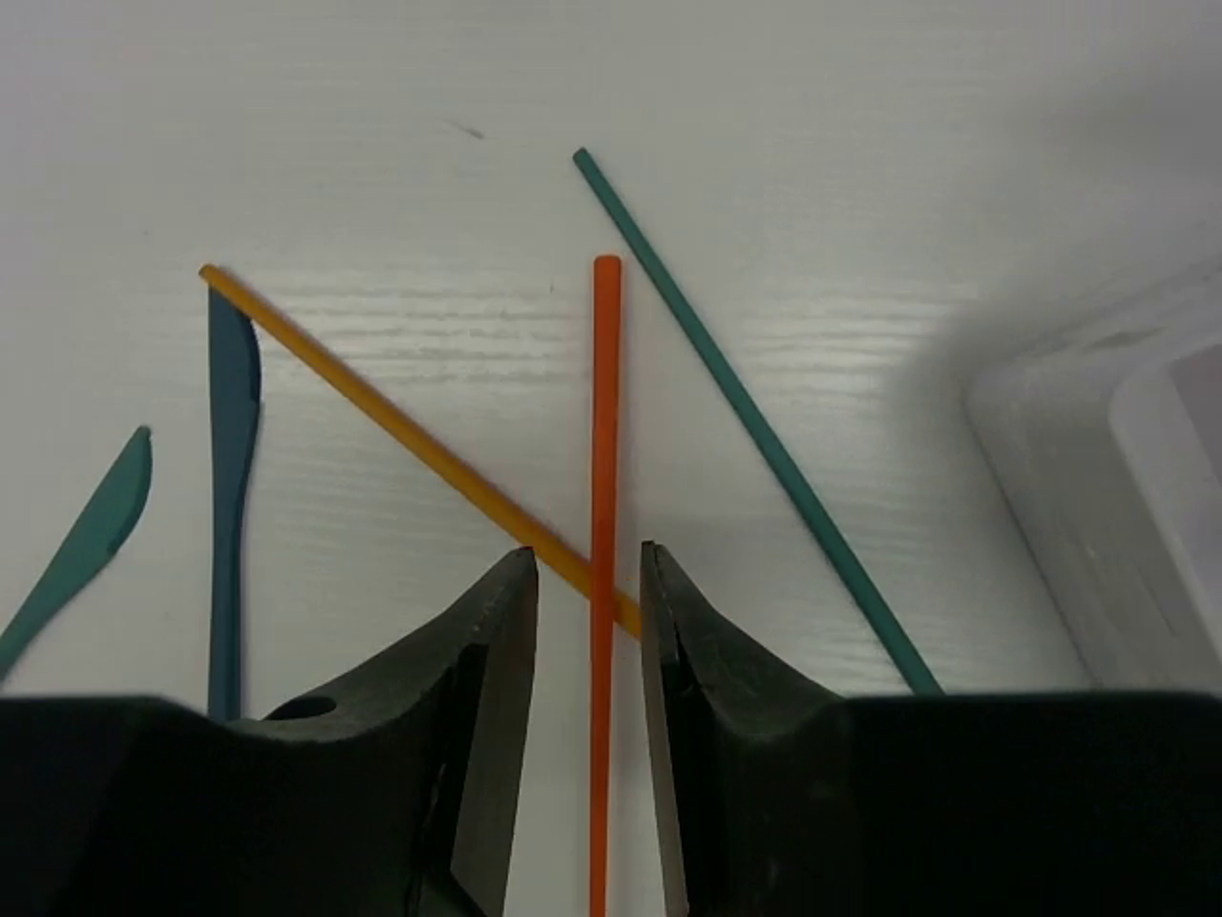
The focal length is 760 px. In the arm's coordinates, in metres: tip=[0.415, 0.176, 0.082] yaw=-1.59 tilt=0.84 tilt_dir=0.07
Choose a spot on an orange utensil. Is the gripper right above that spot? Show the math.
Orange utensil: pixel (606, 421)
Where the gripper would land: (613, 529)
Gap right in the picture ≈ -0.002 m
Gap up in the picture ≈ 0.029 m
Picture right, in the arm's axes = (cos(yaw), sin(yaw)) = (cos(-1.59), sin(-1.59)) = (-0.019, -1.000)
Picture up, in the arm's axes = (-sin(yaw), cos(yaw)) = (1.000, -0.019)
Move = gap right * picture right + gap up * picture up = -0.002 * (-0.019, -1.000) + 0.029 * (1.000, -0.019) = (0.029, 0.001) m
Target = tip + move = (0.415, 0.176) + (0.029, 0.001) = (0.444, 0.177) m
Length of the move = sqrt(0.029^2 + 0.001^2) = 0.029 m
Lined up (within 0.02 m)? 0.029 >= 0.02, so no
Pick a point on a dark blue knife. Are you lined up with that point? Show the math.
Dark blue knife: pixel (230, 478)
Where the gripper would land: (613, 529)
Gap right in the picture ≈ -0.107 m
Gap up in the picture ≈ 0.014 m
Picture right, in the arm's axes = (cos(yaw), sin(yaw)) = (cos(-1.59), sin(-1.59)) = (-0.019, -1.000)
Picture up, in the arm's axes = (-sin(yaw), cos(yaw)) = (1.000, -0.019)
Move = gap right * picture right + gap up * picture up = -0.107 * (-0.019, -1.000) + 0.014 * (1.000, -0.019) = (0.016, 0.107) m
Target = tip + move = (0.415, 0.176) + (0.016, 0.107) = (0.431, 0.283) m
Length of the move = sqrt(0.016^2 + 0.107^2) = 0.108 m
Lined up (within 0.02 m)? 0.108 >= 0.02, so no
